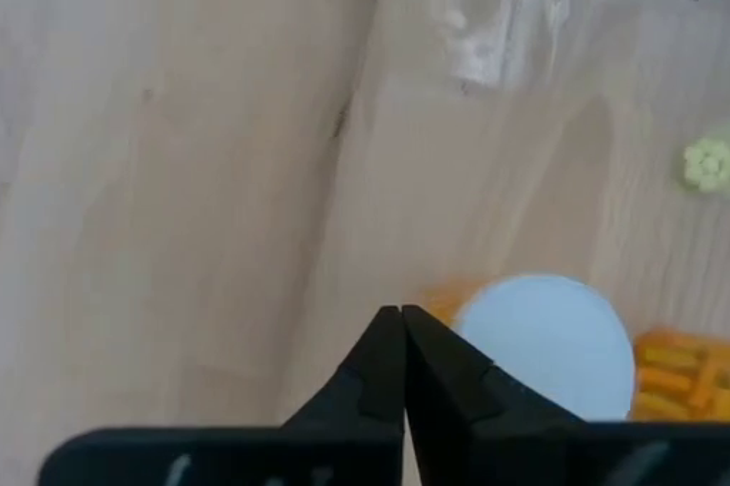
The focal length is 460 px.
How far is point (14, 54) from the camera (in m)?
0.209
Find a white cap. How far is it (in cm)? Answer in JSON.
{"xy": [538, 321], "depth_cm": 10.6}
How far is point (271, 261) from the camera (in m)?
0.212
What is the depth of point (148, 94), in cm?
21.2
